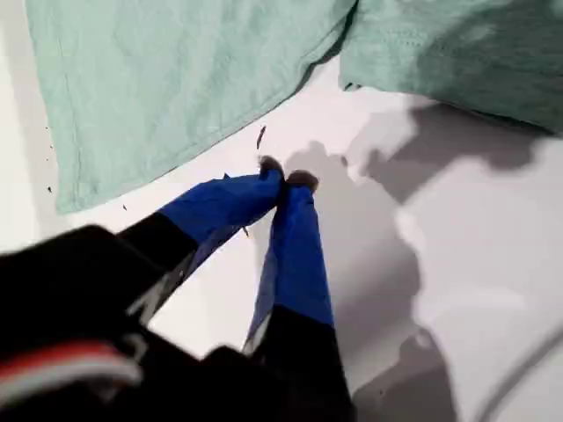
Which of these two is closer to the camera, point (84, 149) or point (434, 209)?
point (434, 209)

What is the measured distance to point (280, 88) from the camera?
0.631 ft

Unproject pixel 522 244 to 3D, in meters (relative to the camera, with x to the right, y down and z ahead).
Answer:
(0.089, 0.012, 0.159)

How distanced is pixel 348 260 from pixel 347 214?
0.067ft

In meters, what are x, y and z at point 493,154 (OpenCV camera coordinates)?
(0.079, -0.021, 0.160)

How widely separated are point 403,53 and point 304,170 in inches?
2.40

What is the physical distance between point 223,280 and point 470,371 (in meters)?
0.115

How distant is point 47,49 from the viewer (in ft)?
0.859

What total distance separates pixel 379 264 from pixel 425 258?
0.019 metres

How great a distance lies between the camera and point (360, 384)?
0.189 metres

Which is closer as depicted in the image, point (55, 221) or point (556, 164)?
point (556, 164)

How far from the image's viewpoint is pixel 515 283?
0.161 m

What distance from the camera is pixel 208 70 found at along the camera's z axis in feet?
0.681

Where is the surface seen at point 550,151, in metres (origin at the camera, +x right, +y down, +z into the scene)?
(0.095, -0.021, 0.152)

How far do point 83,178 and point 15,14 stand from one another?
12.0 centimetres

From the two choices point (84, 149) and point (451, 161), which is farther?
point (84, 149)

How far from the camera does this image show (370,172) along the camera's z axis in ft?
0.588

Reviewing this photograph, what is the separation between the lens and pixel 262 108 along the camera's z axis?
0.646 feet

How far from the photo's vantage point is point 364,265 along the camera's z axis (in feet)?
0.604

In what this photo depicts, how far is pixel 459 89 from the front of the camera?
0.158m

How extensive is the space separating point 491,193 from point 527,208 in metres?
0.013
